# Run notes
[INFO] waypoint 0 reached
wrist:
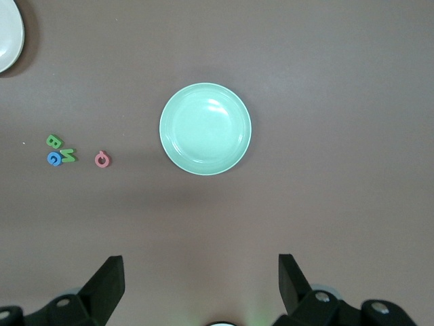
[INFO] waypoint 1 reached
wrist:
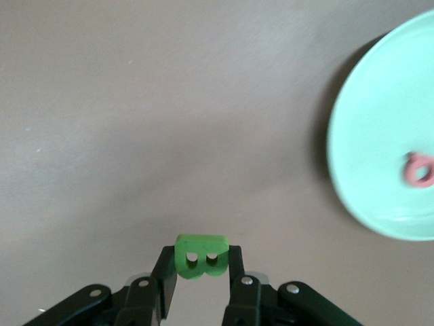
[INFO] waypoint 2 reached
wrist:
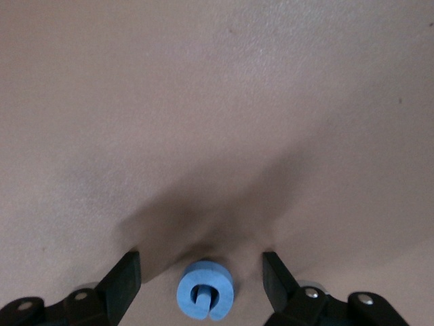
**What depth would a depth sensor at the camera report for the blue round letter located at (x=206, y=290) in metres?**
0.143 metres

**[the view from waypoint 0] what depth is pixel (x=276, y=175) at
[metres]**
0.605 metres

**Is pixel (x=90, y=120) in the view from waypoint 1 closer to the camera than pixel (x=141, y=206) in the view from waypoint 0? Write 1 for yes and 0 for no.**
1

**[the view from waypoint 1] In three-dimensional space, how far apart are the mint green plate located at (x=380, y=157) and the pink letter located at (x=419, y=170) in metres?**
0.041 metres

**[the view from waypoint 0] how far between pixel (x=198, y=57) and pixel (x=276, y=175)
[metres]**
0.312 metres

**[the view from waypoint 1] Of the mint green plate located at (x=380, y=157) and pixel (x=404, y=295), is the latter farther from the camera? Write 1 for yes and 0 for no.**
1

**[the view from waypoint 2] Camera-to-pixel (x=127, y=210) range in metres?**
0.144 metres

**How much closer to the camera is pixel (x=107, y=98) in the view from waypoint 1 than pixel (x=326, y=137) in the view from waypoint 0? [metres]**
0.354 metres

